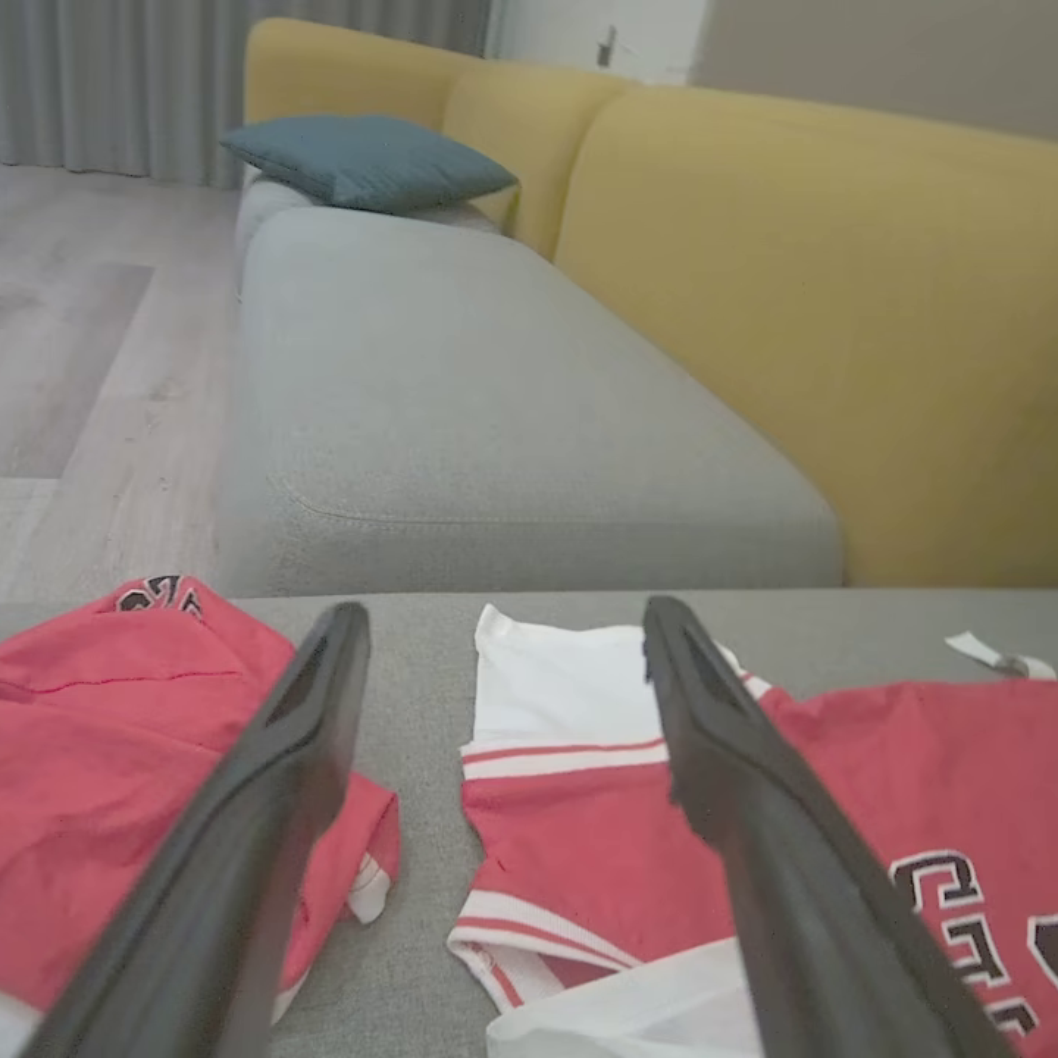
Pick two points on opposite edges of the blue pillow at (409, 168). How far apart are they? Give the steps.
Actual size ≈ 64.9 cm
Edge pixels: (222, 141), (514, 183)
Size in pixels = √((514 - 222)² + (183 - 141)²) = 295 px
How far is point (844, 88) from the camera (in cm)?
117.9
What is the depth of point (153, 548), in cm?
99.3
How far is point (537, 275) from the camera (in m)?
1.217
